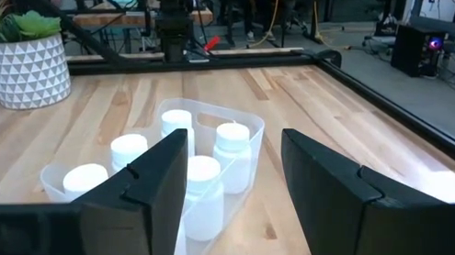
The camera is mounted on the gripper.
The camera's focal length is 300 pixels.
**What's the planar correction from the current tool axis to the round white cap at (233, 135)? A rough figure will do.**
Right 1 cm, then down 9 cm

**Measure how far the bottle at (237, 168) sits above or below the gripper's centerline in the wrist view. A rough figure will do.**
Down 11 cm

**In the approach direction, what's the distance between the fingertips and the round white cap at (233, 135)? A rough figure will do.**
19 cm

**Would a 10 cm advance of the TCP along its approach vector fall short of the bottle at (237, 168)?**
Yes

